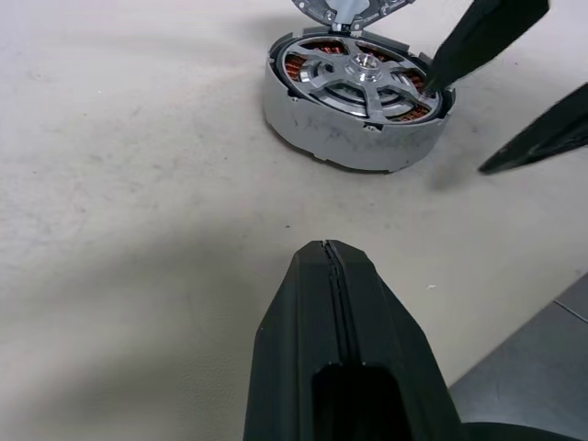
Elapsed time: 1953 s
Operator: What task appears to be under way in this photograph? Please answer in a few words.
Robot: Handling or assembling a motor
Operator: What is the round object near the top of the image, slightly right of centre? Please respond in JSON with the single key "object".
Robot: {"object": "electric motor"}
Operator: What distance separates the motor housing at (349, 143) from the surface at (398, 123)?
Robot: About 0.8 in apart.
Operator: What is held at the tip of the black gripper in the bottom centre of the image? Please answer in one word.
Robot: Nothing
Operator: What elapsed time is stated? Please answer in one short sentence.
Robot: The elapsed time is 1953 s.
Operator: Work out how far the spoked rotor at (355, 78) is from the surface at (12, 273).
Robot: It comes to 5.8 in.
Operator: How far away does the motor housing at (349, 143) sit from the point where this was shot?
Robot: It's roughly 5.9 in from the lens.
